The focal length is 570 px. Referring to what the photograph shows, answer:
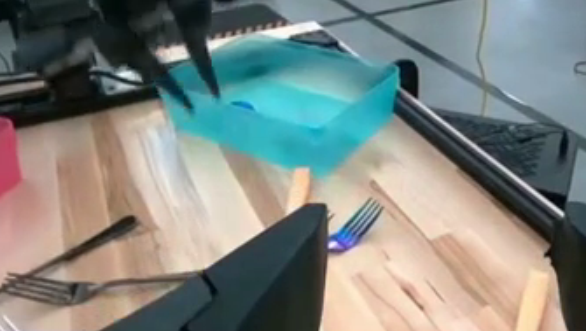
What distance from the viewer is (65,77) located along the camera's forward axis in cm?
79.9

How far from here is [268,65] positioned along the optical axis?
2.790ft

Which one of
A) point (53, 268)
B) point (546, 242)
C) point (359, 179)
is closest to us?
point (546, 242)

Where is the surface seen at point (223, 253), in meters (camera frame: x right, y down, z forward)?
(-0.062, 0.081, 0.550)

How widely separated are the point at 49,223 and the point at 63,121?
225 millimetres

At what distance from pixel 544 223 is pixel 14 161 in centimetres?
56.1

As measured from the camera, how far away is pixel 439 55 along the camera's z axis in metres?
3.14

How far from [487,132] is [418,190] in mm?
676

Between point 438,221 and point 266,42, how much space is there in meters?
0.41

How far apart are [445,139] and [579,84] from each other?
250.8 cm

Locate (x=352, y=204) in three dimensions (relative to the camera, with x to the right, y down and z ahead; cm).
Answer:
(6.4, 4.0, 59.4)

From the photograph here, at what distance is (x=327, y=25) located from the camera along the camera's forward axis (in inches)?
144.21

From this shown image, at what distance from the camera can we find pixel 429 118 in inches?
27.47

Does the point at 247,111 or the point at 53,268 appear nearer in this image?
the point at 53,268

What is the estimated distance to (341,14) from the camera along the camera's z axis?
12.463 ft

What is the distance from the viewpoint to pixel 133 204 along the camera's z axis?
0.63 m

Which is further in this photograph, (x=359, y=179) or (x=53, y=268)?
(x=359, y=179)

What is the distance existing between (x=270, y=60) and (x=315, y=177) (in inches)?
10.73

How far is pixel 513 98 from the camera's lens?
2.68 metres

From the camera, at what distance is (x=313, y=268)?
0.10 m

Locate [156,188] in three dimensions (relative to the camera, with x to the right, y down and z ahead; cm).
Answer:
(-14.4, 2.4, 65.0)

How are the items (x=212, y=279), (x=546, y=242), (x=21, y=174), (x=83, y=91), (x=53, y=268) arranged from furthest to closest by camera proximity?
(x=83, y=91) → (x=21, y=174) → (x=53, y=268) → (x=546, y=242) → (x=212, y=279)
